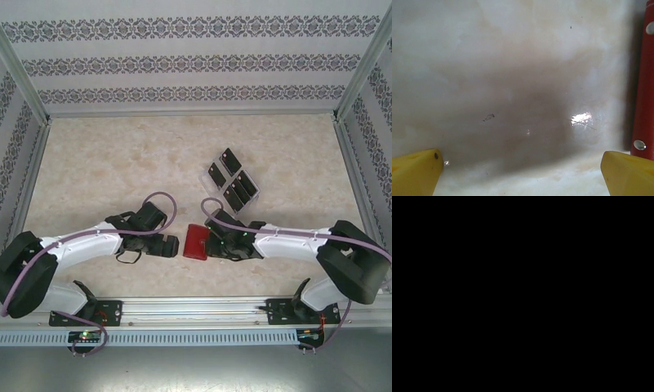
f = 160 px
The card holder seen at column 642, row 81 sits 0.089 m from the gripper's fingertips.
